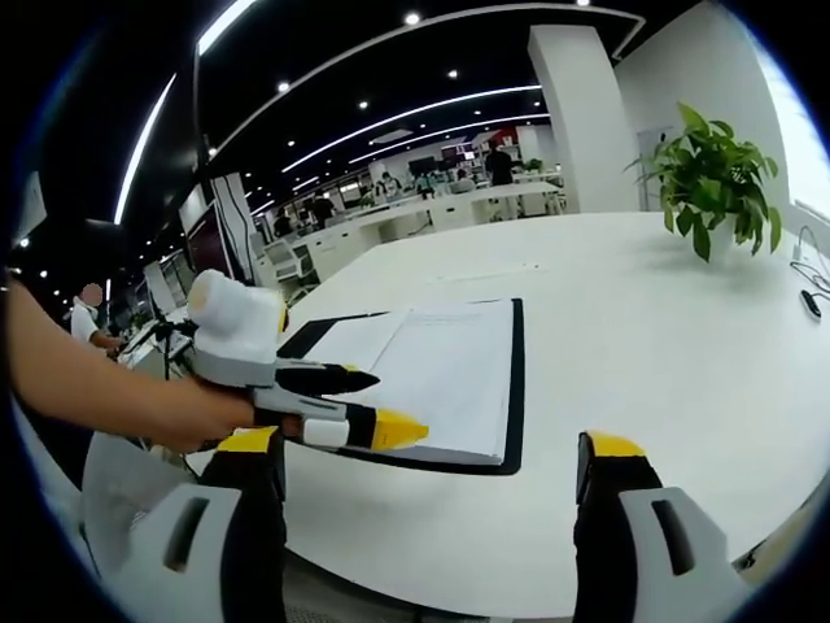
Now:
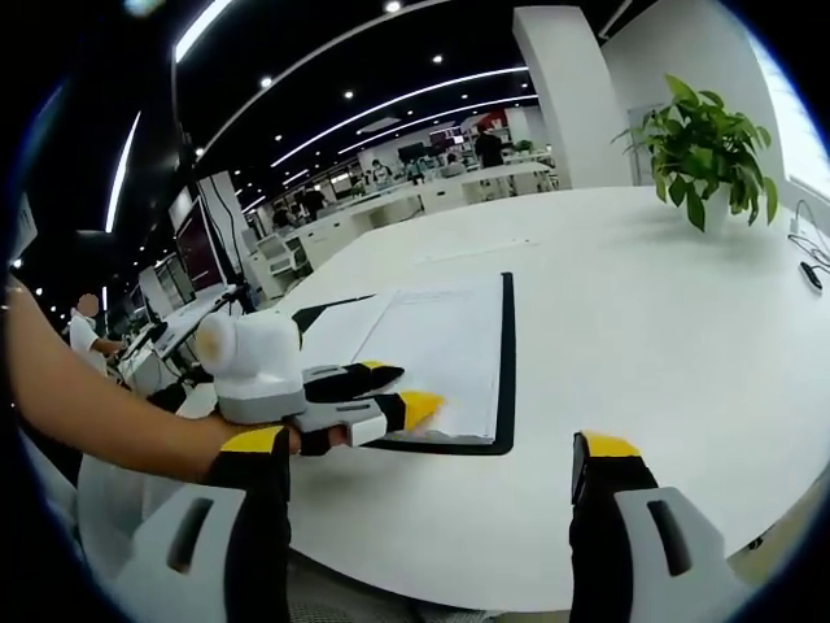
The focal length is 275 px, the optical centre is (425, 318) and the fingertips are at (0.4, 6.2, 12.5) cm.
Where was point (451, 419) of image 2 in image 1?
[461, 439]
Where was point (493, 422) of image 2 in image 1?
[502, 443]
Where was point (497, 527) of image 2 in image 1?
[504, 540]
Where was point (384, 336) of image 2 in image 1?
[397, 356]
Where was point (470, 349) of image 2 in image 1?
[480, 373]
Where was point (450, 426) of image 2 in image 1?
[460, 445]
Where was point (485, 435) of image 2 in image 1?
[494, 455]
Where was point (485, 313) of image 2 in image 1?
[495, 338]
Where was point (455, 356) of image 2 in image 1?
[466, 379]
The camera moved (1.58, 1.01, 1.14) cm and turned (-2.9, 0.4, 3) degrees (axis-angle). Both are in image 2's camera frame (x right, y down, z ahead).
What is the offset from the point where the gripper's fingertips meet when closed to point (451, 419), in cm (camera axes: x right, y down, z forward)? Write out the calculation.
Same point in image 1: (461, 439)
Lens distortion: too large to triangulate
Estimated depth ≈ 22.2 cm
Right of the camera ≈ 2.2 cm
Down from the camera ≈ 8.6 cm
From the fingertips = (right, down, depth) − fingertips = (2.2, 8.6, 22.2) − (0.4, 6.2, 12.5) = (1.8, 2.4, 9.7) cm
Between the fingers? no
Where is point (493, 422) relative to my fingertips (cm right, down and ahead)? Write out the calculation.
Same point in image 1: (502, 443)
Lens distortion: too large to triangulate
Estimated depth ≈ 20.7 cm
Right of the camera ≈ 5.5 cm
Down from the camera ≈ 8.4 cm
From the fingertips = (right, down, depth) − fingertips = (5.5, 8.4, 20.7) − (0.4, 6.2, 12.5) = (5.1, 2.2, 8.2) cm
Between the fingers? no
